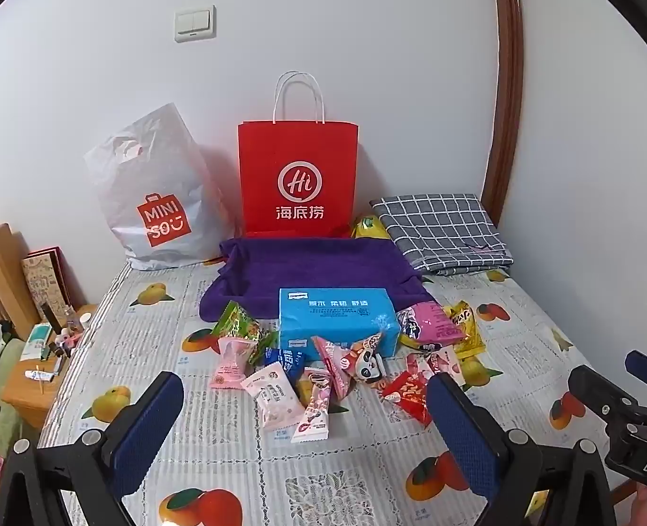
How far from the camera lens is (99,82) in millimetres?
416

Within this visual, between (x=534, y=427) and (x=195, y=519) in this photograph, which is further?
(x=534, y=427)

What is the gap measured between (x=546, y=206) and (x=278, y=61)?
0.725m

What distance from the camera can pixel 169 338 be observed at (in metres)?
0.373

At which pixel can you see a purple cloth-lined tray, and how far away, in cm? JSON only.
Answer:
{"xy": [310, 266], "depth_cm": 56.8}

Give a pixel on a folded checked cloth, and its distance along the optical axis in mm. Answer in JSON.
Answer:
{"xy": [443, 232], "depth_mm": 661}

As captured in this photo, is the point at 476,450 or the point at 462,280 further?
the point at 462,280

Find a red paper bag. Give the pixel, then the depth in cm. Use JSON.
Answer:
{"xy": [299, 175], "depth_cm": 53.9}

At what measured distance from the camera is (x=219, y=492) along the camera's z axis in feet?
0.653

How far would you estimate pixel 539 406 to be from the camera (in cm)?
29.2

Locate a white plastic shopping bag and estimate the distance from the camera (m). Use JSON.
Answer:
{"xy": [154, 194], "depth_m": 0.452}

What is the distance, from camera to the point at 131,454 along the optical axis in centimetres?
5.5

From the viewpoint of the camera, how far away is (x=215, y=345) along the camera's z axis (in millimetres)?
371

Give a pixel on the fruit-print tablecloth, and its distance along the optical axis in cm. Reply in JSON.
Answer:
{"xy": [334, 498], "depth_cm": 20.8}

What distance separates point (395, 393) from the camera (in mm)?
302

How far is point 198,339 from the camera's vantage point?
37.7 centimetres

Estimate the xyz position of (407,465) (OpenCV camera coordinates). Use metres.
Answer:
(0.091, 0.206, 0.241)

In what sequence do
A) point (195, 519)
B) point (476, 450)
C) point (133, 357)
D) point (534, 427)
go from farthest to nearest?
point (133, 357)
point (534, 427)
point (195, 519)
point (476, 450)

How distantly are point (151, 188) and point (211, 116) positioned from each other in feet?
0.720

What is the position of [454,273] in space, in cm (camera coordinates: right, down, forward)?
(27.9, 1.7, 58.0)

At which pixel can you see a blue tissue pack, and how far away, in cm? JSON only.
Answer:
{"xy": [337, 320], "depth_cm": 35.3}

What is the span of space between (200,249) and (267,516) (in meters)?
0.477

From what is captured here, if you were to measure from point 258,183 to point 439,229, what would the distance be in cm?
42.7
